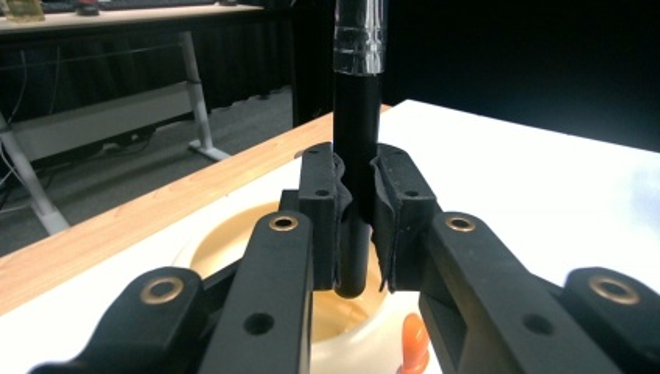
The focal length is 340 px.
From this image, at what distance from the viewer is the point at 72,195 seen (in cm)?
149.1

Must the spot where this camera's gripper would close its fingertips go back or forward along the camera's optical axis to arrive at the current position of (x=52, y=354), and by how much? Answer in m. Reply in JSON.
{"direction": "forward", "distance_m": 0.087}

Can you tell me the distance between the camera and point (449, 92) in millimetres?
789

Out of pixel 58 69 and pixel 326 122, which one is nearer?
pixel 326 122

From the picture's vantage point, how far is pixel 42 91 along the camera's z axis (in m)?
1.26

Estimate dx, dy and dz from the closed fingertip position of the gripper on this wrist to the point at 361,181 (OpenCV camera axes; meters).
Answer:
(0.000, -0.004, -0.008)

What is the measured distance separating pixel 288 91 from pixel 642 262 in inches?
109.08

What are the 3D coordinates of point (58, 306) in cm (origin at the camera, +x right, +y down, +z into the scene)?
(-18.4, 8.1, 22.7)

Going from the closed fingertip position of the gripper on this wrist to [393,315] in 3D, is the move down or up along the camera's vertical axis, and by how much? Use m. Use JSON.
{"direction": "down", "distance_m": 0.041}

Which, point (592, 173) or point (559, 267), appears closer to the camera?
point (559, 267)

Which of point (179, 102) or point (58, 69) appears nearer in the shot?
point (58, 69)

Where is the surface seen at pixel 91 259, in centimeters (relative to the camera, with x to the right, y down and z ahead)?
(-20.6, 6.2, 28.9)

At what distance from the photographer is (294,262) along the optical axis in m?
0.06

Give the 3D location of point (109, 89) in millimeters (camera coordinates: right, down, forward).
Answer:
(-954, -423, 1450)

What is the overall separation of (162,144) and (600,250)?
2.08 metres

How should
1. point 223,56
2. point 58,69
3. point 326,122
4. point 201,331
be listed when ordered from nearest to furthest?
point 201,331
point 326,122
point 58,69
point 223,56

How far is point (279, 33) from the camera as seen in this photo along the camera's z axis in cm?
251.7

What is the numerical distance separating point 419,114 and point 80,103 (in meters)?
1.45

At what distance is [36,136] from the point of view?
1264 mm

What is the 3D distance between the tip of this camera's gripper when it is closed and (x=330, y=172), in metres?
0.02

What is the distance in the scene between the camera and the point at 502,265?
0.206 ft

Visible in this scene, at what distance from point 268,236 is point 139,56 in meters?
1.76

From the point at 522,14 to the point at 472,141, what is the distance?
352mm

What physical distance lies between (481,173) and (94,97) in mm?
1593

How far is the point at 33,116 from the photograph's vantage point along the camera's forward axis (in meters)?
1.26

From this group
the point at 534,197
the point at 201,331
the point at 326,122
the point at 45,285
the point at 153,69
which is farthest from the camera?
the point at 153,69

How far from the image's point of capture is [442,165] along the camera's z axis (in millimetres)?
409
